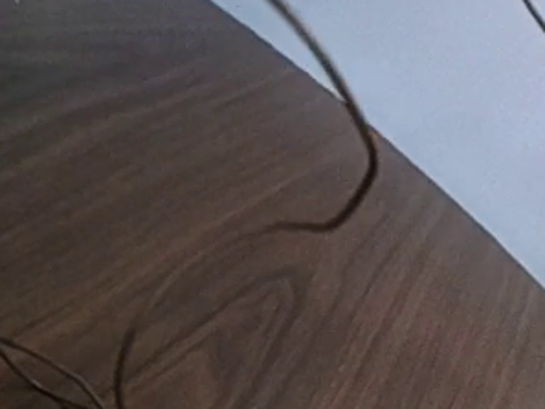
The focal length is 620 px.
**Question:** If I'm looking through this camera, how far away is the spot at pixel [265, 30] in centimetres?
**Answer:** The spot at pixel [265, 30] sits 60.5 cm from the camera.

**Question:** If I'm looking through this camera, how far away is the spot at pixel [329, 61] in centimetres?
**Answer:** The spot at pixel [329, 61] sits 57.6 cm from the camera.

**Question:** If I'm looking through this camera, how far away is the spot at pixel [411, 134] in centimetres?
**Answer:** The spot at pixel [411, 134] sits 57.5 cm from the camera.

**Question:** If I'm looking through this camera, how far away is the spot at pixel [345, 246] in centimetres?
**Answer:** The spot at pixel [345, 246] sits 36.4 cm from the camera.

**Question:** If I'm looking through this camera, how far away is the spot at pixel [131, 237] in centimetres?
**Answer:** The spot at pixel [131, 237] sits 27.1 cm from the camera.

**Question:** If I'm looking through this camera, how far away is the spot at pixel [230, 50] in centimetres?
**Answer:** The spot at pixel [230, 50] sits 49.0 cm from the camera.

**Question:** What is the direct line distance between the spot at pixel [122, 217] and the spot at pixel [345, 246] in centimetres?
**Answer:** From the spot at pixel [122, 217] to the spot at pixel [345, 246] it is 14.4 cm.

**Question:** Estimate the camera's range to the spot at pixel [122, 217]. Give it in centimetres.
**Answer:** From where the picture was taken, the spot at pixel [122, 217] is about 27.6 cm away.

